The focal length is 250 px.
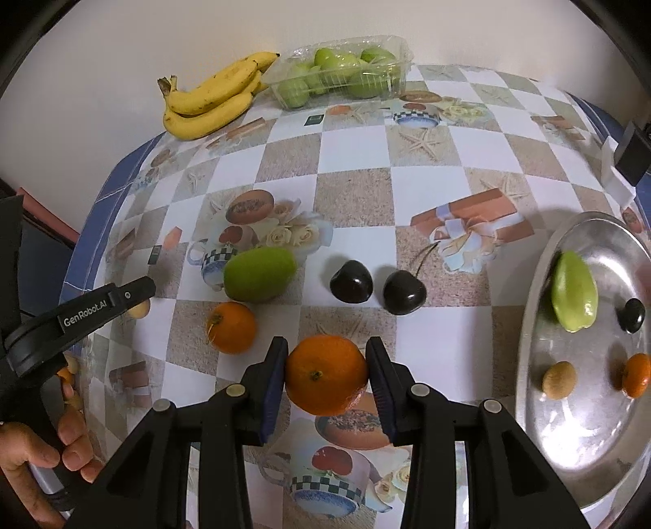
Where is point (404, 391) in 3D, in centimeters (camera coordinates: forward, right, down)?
(7.5, 2.7, 3.7)

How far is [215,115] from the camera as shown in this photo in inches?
11.31

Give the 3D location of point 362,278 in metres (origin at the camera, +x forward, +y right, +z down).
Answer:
(0.149, 0.023, -0.001)

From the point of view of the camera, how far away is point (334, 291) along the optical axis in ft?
0.51

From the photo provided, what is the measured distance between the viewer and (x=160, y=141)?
382 mm

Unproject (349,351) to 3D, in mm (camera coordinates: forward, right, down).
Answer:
(106, 11, 31)

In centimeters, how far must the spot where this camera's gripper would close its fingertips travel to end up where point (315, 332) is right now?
3.7

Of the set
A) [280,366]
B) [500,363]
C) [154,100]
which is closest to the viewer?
[280,366]

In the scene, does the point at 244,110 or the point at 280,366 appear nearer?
the point at 280,366

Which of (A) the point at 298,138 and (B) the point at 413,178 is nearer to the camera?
(B) the point at 413,178

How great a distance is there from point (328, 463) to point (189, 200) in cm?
29.8

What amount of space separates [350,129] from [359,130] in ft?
0.03

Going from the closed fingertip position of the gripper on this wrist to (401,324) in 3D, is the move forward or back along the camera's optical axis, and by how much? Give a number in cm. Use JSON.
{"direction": "forward", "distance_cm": 2.3}

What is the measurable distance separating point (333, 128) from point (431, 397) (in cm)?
26.0

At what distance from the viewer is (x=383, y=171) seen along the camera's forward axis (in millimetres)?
196

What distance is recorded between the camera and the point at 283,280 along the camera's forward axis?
0.17m

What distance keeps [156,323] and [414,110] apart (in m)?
0.36

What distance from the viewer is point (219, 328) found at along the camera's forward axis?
0.15 metres

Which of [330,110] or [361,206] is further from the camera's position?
[330,110]

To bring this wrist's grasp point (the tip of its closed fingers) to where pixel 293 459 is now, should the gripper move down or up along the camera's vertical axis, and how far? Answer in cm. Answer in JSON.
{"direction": "down", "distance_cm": 8.5}

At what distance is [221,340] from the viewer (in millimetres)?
151

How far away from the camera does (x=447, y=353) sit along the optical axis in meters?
0.14

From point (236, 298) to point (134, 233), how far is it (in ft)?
0.83

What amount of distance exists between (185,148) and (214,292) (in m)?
0.29

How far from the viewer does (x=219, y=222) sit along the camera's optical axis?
22.6cm

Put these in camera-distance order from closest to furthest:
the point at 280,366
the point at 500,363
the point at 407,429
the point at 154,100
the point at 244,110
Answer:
the point at 407,429
the point at 280,366
the point at 500,363
the point at 244,110
the point at 154,100

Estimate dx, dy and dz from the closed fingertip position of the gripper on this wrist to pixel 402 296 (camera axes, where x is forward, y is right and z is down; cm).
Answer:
(1.3, 4.5, -2.7)
